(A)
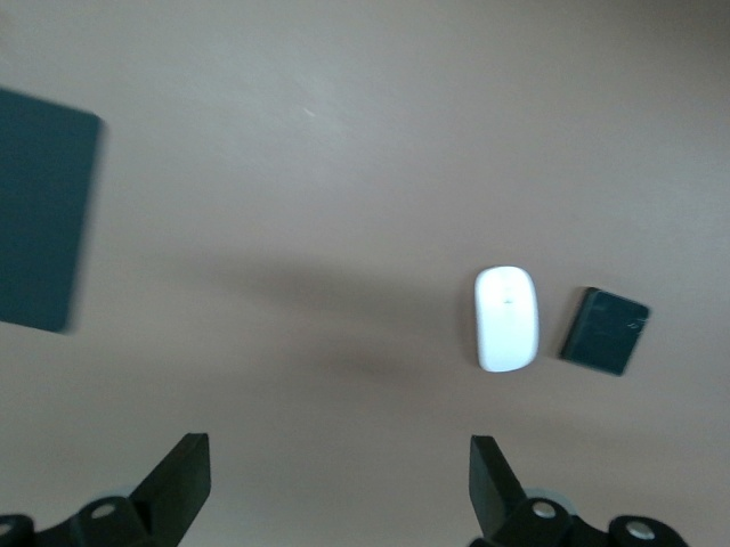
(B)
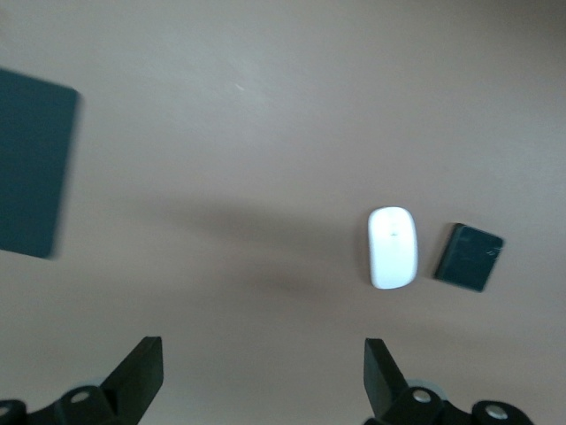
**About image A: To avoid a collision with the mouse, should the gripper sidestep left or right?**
left

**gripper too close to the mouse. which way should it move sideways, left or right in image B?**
left

